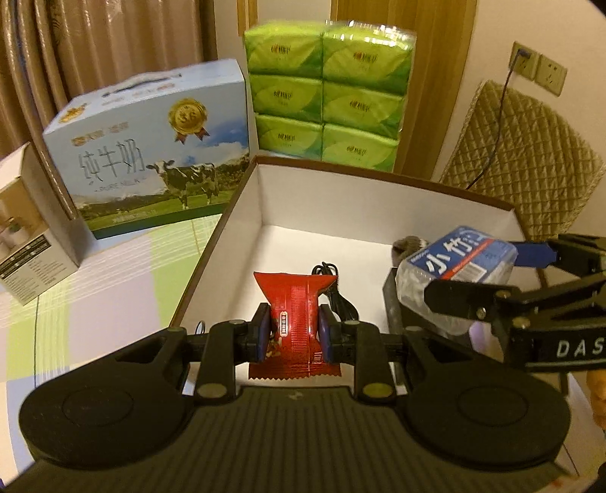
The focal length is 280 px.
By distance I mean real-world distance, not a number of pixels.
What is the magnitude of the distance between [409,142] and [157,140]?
67.7 centimetres

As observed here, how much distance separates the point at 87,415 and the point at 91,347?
32.3cm

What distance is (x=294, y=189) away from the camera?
348mm

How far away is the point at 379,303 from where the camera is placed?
329 millimetres

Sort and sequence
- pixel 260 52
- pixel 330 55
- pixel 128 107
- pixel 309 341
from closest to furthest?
pixel 309 341, pixel 128 107, pixel 330 55, pixel 260 52

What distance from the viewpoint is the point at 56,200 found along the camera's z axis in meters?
0.314

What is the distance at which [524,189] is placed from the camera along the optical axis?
0.566m

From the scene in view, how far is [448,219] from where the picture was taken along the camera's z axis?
1.078 ft

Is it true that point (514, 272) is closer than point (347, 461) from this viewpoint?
No

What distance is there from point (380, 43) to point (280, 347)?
1.283 feet

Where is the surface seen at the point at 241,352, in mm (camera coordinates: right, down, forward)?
(-21, 41, 100)

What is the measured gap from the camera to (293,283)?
0.153 metres

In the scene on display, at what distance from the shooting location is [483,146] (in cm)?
63.7

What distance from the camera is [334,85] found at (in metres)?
0.391

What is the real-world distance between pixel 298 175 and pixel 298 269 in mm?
118

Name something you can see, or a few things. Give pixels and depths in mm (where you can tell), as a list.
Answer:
- red snack packet (294, 317): 141 mm
- open brown box (379, 178): 312 mm
- black cable (333, 288)

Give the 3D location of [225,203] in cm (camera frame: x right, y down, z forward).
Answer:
(-10.7, -5.8, 41.1)

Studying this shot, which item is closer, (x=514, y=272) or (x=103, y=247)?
(x=514, y=272)
